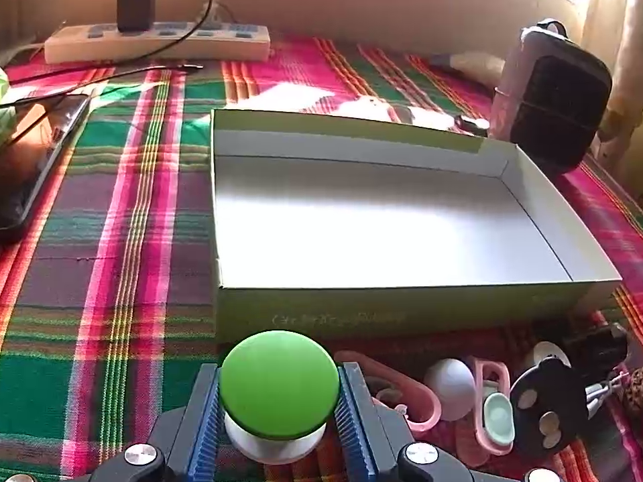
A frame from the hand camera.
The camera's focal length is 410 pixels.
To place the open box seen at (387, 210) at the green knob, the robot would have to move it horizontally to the left in the image.
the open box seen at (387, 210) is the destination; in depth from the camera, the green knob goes farther
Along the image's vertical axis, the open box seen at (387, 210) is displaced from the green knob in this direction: up.
